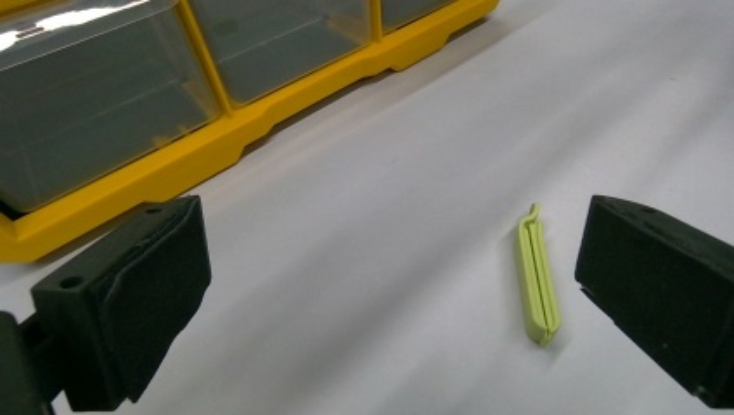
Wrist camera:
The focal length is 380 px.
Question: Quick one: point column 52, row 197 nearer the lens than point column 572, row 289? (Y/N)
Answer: N.

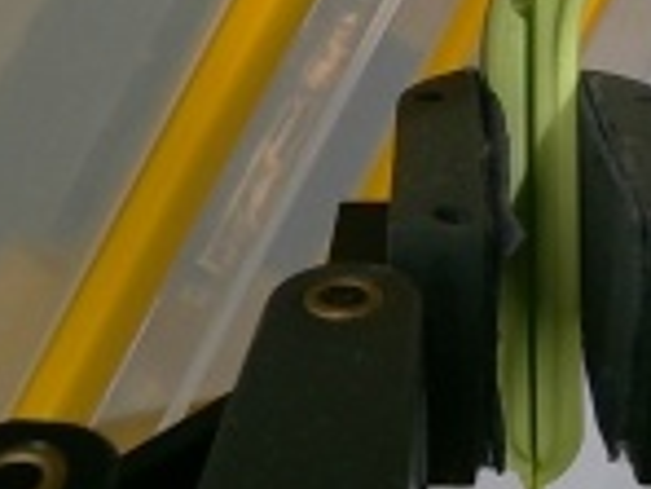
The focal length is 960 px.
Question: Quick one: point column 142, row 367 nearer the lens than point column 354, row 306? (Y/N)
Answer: N.

